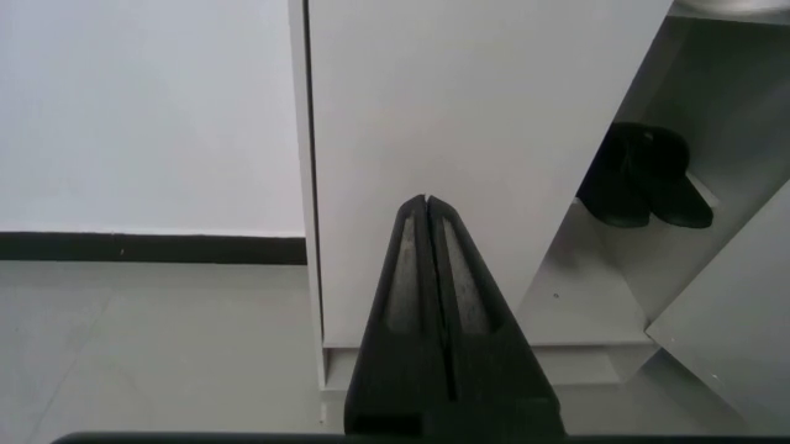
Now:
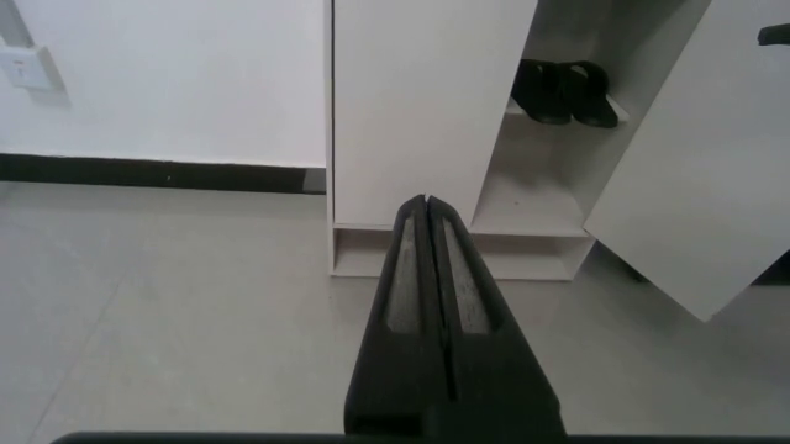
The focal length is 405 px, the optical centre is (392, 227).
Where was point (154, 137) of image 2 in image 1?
[101, 207]
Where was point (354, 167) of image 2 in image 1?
[346, 289]
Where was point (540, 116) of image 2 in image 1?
[607, 217]
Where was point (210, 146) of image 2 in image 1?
[171, 215]
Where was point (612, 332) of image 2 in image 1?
out of view
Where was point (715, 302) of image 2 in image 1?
out of view
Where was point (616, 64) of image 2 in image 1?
[699, 131]
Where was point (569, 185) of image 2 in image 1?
[621, 267]
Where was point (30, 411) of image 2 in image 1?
out of view
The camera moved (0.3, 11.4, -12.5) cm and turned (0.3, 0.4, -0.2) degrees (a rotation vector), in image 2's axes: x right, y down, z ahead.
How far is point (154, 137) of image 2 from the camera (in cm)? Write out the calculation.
Match in image 1: (101, 207)
Lens distortion: small
Without the rotation = (101, 207) rotated by (-0.3, -0.4, 0.2) degrees = (97, 208)
Shift in y = 208 - 137 = 71 px
Pixels from centre = 208 - 227 = -19 px
Depth = (focal length × move down - pixels from centre × move ahead) / shift = (405 × 11.4 - (-19) × (-12.5)) / 71 = (4617 - 237.5) / 71 = 4379.5 / 71 = 61.7 cm
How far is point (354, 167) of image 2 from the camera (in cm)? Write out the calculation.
Match in image 1: (346, 289)
Lens distortion: small
Without the rotation = (346, 289) rotated by (-0.3, -0.4, 0.2) degrees = (343, 291)
Shift in y = 291 - 167 = 124 px
Pixels from centre = 291 - 227 = 64 px
Depth = (focal length × move down - pixels from centre × move ahead) / shift = (405 × 11.4 - 64 × (-12.5)) / 124 = (4617 - (-800)) / 124 = 5417 / 124 = 43.7 cm
